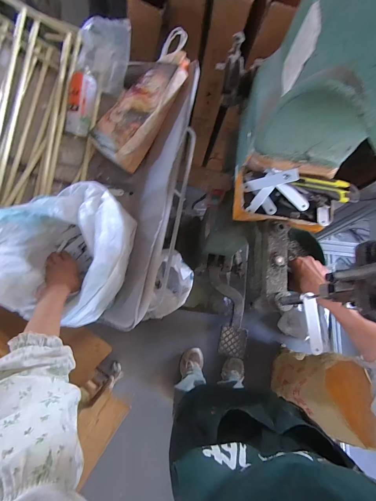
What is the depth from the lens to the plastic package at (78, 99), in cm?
68.1
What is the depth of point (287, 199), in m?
0.422
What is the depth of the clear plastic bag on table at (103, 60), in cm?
70.1
